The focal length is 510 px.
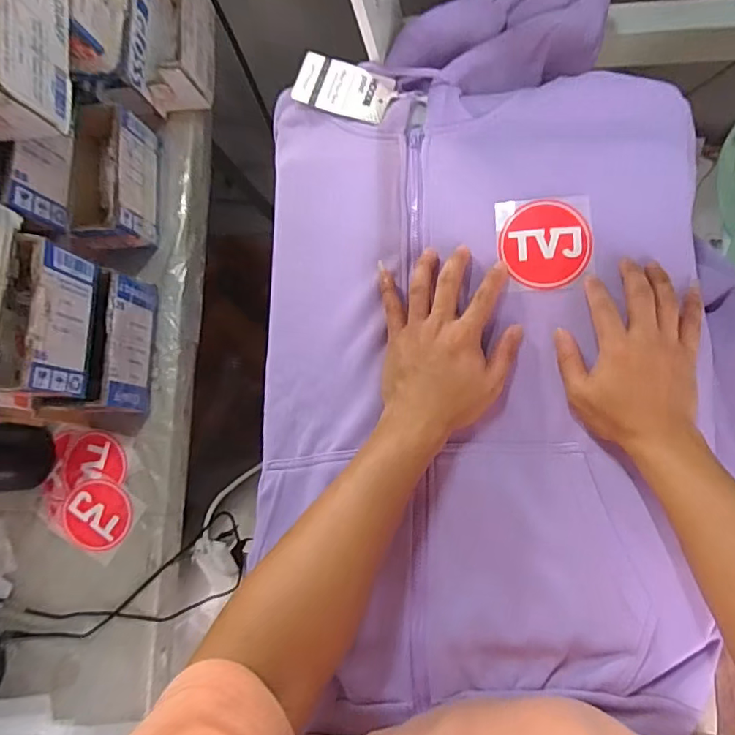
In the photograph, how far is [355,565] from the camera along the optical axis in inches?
14.65

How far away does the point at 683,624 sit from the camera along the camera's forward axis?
0.388 metres

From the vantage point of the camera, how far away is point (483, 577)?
1.421ft

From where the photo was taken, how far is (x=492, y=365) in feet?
1.433

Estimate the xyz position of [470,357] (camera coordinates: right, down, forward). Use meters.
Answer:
(0.092, -0.008, 0.434)

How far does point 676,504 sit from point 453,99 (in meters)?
0.434

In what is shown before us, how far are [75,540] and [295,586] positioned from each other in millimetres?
458

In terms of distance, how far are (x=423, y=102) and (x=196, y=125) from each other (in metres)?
0.370

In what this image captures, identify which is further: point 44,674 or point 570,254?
point 44,674

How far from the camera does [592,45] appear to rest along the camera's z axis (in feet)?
1.889

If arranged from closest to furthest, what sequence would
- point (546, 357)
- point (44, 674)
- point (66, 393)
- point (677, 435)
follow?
point (677, 435), point (546, 357), point (66, 393), point (44, 674)

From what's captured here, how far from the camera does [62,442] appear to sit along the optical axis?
0.730 meters

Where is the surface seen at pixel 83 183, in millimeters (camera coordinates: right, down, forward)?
(-348, -231, 727)

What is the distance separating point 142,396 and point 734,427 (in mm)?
671

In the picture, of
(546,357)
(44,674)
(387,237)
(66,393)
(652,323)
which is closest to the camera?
(652,323)

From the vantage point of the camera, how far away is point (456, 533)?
44.6 cm

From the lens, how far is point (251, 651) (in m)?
0.325

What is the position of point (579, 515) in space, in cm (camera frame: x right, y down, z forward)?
(18.8, 13.0, 42.0)

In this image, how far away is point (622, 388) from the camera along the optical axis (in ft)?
1.266

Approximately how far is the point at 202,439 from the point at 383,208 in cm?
104.6

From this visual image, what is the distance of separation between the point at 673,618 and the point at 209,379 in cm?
120.8

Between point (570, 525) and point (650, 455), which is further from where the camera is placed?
point (570, 525)

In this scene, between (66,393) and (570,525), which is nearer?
(570,525)
